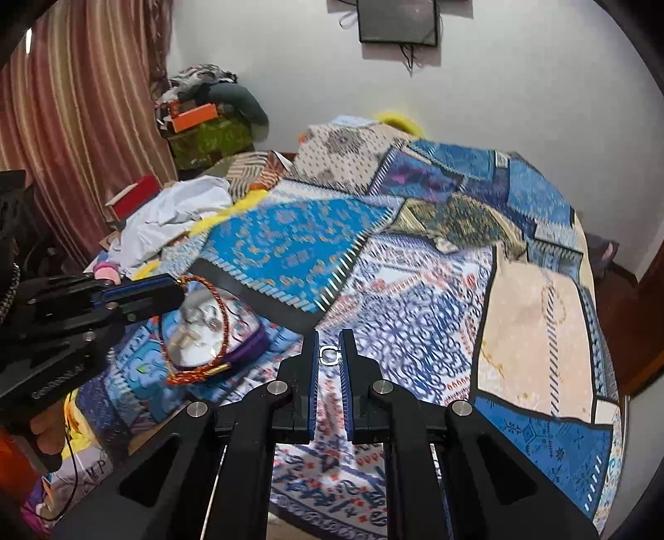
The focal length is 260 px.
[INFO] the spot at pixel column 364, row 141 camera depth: 0.574 m
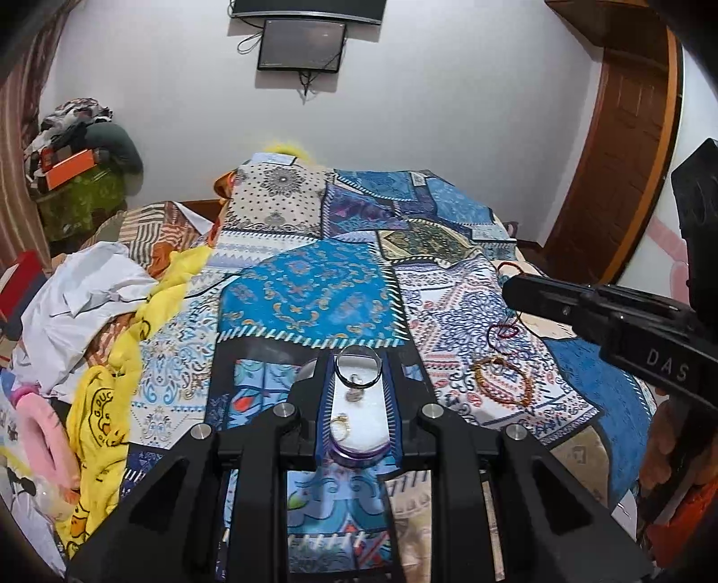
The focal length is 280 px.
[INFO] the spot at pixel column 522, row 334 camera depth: 0.295 m
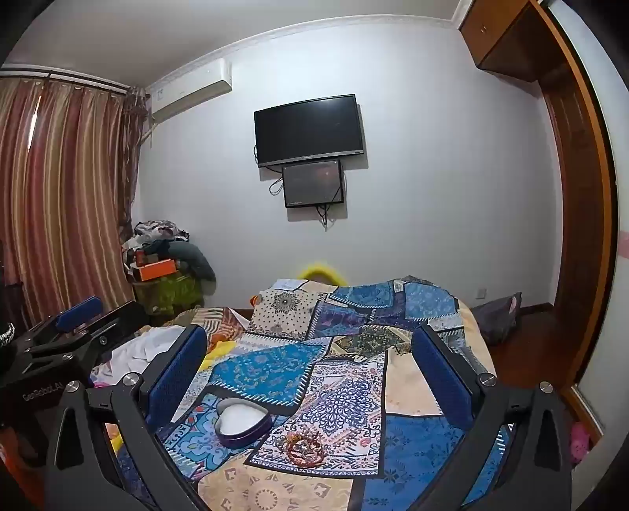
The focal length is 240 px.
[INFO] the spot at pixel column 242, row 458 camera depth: 0.240 m
